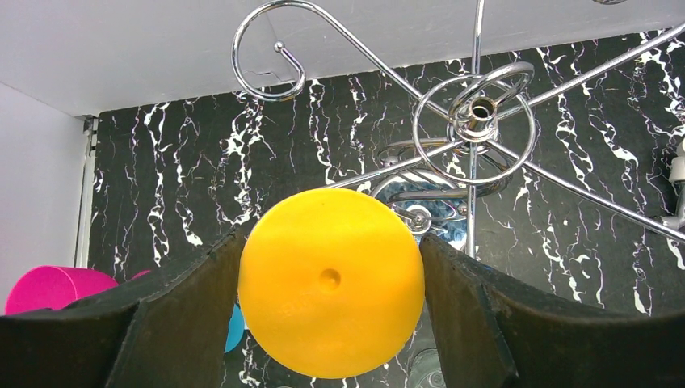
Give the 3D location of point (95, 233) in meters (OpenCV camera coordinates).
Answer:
(-0.378, 0.056, 0.543)

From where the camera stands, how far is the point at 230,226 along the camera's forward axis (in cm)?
51.4

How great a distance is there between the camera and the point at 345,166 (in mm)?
508

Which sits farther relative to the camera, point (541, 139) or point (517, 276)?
point (541, 139)

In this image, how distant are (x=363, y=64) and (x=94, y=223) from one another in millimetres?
489

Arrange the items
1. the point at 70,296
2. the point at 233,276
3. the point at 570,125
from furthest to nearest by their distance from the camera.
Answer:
the point at 570,125
the point at 70,296
the point at 233,276

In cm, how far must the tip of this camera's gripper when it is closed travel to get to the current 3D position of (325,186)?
35.8

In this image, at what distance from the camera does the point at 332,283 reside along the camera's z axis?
134 millimetres

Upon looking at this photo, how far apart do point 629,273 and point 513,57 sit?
32.7 centimetres

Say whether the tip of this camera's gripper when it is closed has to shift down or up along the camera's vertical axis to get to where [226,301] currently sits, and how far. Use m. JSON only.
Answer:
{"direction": "down", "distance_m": 0.019}

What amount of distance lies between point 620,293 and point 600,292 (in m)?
0.023

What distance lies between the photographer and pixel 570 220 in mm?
450

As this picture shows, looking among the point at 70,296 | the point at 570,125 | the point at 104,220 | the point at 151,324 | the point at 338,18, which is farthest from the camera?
the point at 104,220

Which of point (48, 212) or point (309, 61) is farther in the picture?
point (48, 212)

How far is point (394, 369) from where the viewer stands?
0.444m

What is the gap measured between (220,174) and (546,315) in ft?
1.713

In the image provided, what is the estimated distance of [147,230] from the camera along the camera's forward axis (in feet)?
1.744

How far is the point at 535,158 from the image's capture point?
18.63 inches

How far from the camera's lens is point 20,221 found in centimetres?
50.7

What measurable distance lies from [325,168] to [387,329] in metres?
0.393

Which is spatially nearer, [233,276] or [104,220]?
[233,276]

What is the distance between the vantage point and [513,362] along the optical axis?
0.072m

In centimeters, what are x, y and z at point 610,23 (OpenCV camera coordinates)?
(37.7, -24.0, 47.5)

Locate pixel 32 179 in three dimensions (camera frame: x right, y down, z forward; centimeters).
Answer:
(-46.8, -2.8, 53.2)

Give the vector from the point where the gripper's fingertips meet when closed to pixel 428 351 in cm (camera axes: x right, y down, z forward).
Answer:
(12.0, 17.7, 29.2)

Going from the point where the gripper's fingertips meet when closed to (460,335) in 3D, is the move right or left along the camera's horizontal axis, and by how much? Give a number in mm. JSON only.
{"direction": "right", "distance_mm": 39}

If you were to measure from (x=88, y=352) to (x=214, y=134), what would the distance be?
0.531m
